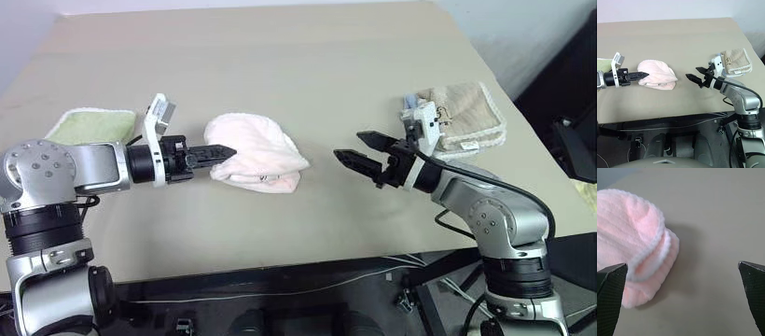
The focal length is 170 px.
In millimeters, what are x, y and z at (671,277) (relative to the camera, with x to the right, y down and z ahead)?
(-12, 32, 208)

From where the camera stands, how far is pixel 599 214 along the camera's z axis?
0.605ft

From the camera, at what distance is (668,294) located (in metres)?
0.189

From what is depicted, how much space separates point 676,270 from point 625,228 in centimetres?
8.3

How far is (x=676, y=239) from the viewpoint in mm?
223

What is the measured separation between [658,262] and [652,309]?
53 millimetres

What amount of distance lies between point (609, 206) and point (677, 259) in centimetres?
11.2

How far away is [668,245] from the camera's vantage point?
0.194 m

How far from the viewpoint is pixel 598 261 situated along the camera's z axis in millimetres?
156

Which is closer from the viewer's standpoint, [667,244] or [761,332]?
[761,332]

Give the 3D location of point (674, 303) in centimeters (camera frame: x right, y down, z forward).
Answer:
(-0.7, 5.6, 17.6)

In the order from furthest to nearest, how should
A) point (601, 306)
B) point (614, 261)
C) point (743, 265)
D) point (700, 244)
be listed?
point (700, 244)
point (614, 261)
point (743, 265)
point (601, 306)

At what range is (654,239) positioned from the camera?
0.622ft

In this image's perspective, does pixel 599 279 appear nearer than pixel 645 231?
Yes

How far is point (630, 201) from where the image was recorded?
209mm

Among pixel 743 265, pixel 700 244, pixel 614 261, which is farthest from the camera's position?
pixel 700 244

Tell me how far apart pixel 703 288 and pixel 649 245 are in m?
0.077

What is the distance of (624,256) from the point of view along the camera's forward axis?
0.167 metres

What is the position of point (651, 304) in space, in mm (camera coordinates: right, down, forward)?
(-34, 60, 184)

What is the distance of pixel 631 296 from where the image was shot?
0.172 metres

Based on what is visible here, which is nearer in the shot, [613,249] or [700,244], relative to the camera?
[613,249]

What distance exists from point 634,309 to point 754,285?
14.2 centimetres

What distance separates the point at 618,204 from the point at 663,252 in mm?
85
